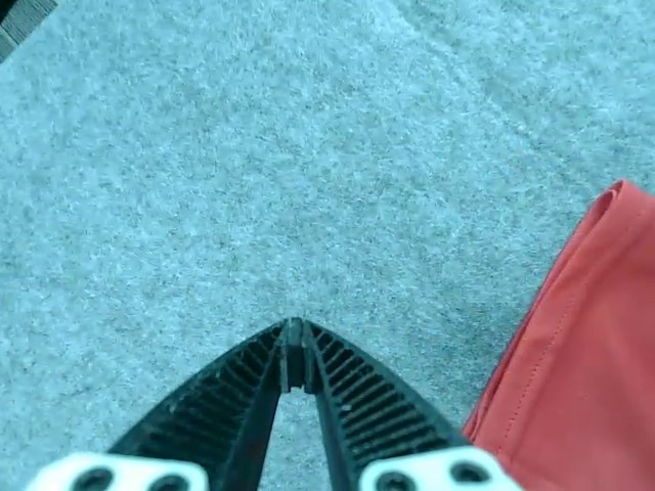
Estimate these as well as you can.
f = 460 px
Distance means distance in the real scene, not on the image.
[request] What distance separates point x=402, y=434 from point x=289, y=360? Use a full sentence.
[reply] The straight-line distance between point x=402, y=434 and point x=289, y=360 is 42 mm.
[request] Compute the norm of the vector from point x=435, y=437 to point x=391, y=260. Use a full sentence.
[reply] The actual distance between point x=435, y=437 and point x=391, y=260 is close to 128 mm.
[request] Which is the more distant of point x=289, y=360 and point x=400, y=157? Use a full sentence.
[reply] Of point x=289, y=360 and point x=400, y=157, the one farther from the camera is point x=400, y=157.
